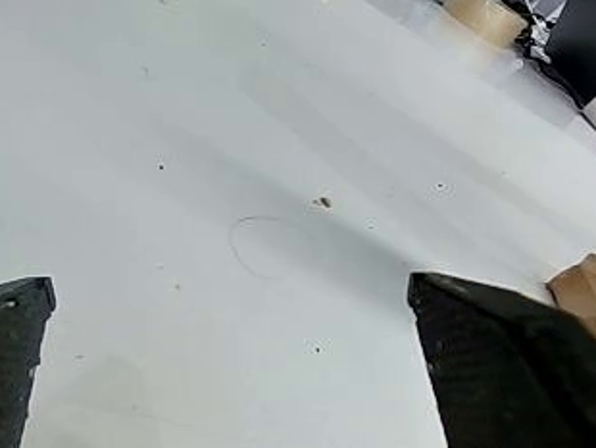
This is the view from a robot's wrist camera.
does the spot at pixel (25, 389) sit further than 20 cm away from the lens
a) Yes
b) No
b
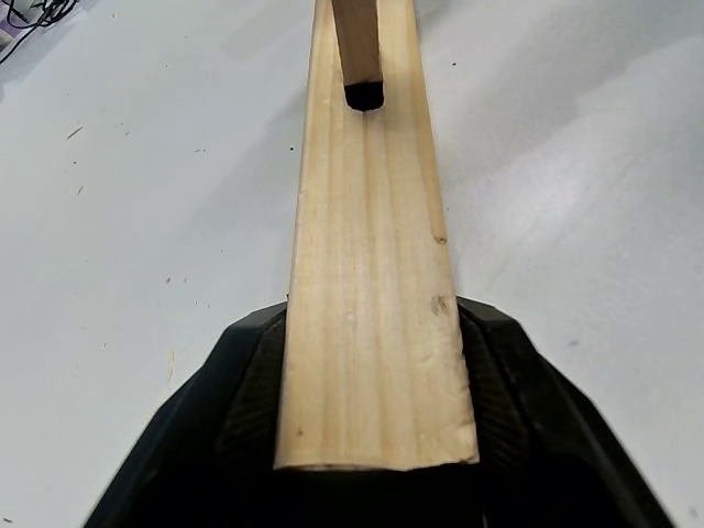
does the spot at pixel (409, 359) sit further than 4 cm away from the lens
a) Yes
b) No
a
